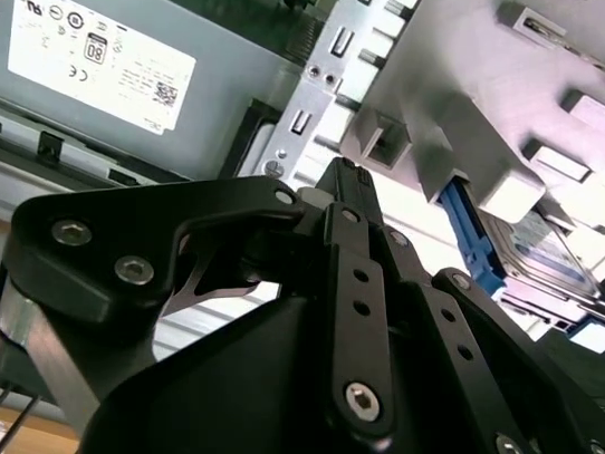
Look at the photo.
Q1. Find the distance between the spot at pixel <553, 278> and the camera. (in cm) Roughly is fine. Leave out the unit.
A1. 27

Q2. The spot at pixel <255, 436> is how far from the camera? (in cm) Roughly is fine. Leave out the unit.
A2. 6

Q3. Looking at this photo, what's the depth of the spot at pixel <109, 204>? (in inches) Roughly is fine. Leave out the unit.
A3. 3

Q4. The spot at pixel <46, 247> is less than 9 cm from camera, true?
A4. Yes

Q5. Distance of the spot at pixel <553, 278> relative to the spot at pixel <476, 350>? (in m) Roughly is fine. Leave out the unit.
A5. 0.22

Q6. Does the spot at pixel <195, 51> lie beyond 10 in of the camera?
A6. No

